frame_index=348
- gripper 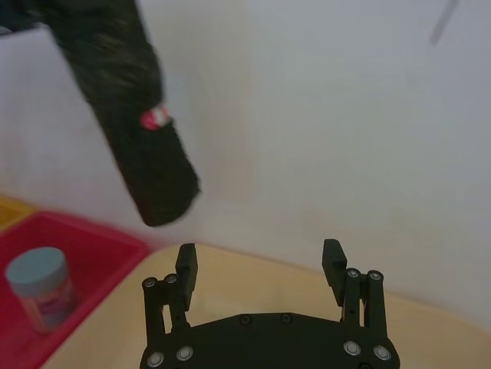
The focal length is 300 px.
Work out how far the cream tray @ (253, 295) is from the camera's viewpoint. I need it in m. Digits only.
0.336
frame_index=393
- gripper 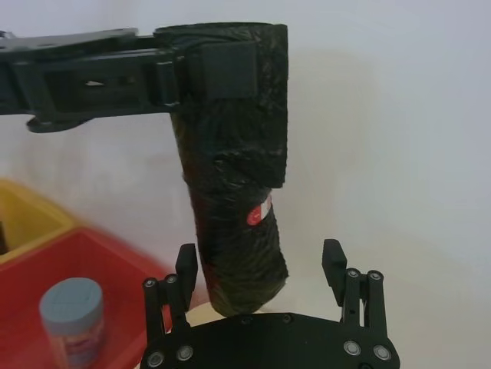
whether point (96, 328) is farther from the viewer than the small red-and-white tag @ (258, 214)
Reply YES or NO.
YES.
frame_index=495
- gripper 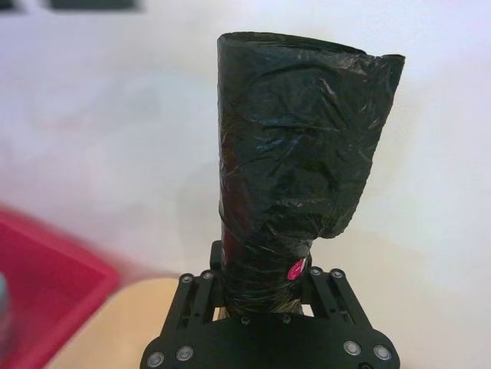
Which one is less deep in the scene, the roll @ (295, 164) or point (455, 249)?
roll @ (295, 164)
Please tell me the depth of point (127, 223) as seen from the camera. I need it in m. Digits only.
0.294
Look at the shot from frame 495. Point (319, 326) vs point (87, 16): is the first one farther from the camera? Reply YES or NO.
NO.
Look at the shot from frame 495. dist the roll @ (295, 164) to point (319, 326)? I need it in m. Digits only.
0.060
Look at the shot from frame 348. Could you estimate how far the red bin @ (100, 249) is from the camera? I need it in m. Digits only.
0.367
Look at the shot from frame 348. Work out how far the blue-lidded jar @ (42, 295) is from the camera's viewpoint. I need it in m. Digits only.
0.286
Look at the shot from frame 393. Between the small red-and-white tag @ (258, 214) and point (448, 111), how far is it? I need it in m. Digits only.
0.135
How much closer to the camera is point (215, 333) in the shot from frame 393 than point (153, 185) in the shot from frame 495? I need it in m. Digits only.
0.161
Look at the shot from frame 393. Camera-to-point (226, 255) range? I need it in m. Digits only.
0.143
